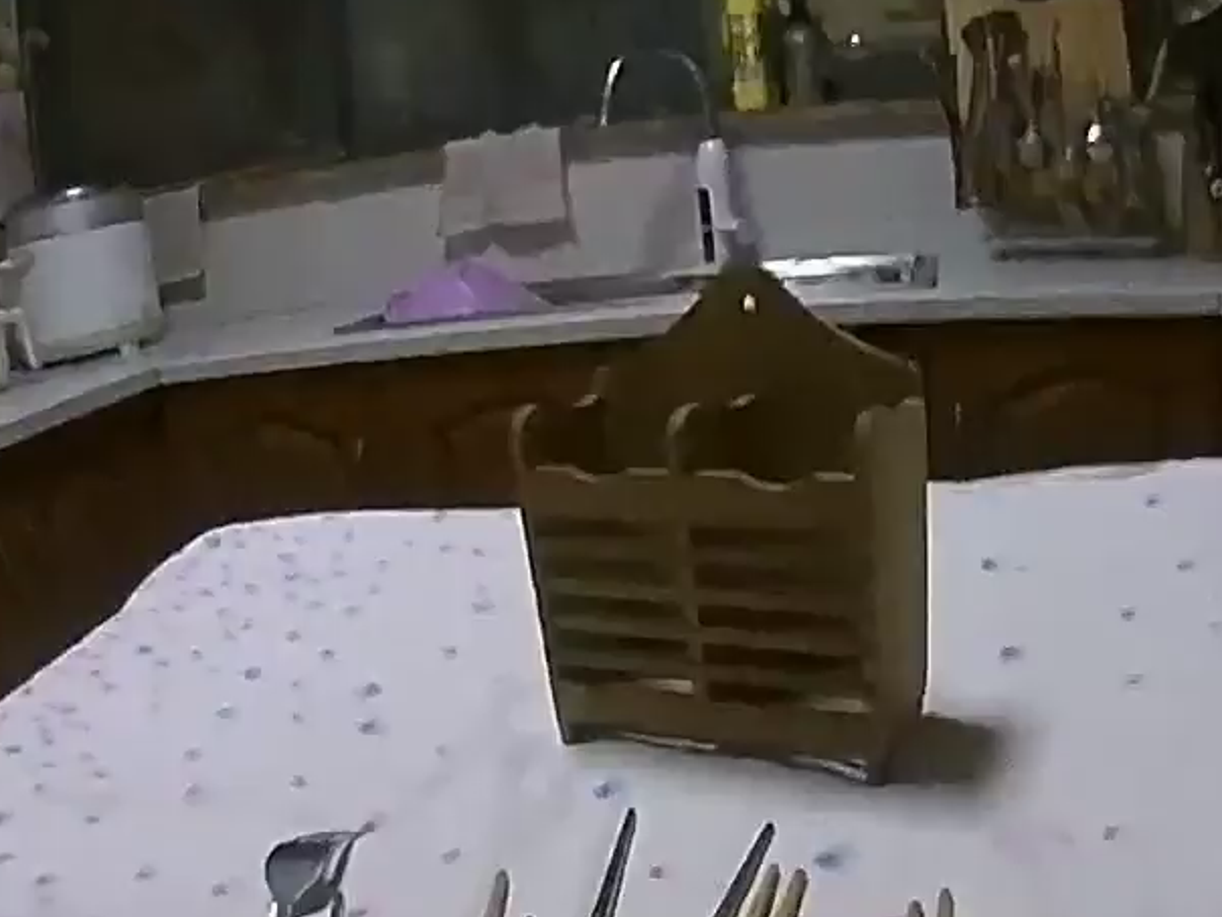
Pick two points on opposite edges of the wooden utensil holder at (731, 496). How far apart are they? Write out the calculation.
Real span ≈ 19.2 cm
Edges: (720, 276), (720, 747)
Apparent span = 747 - 276 = 471 px
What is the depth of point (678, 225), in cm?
197.2
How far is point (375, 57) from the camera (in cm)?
214.3
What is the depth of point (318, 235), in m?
2.137
